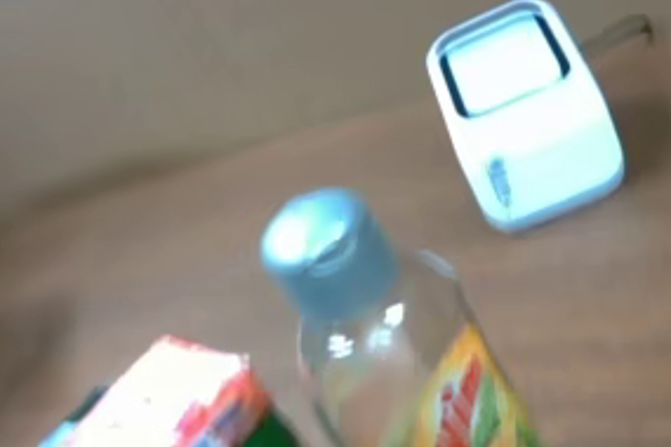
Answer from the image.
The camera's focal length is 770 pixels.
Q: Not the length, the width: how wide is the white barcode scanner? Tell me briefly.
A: About 8.6 cm, judging by the image.
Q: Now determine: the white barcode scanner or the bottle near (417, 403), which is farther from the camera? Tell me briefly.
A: It would be the white barcode scanner.
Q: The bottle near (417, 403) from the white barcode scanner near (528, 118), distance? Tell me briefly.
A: The distance is about 25.6 cm.
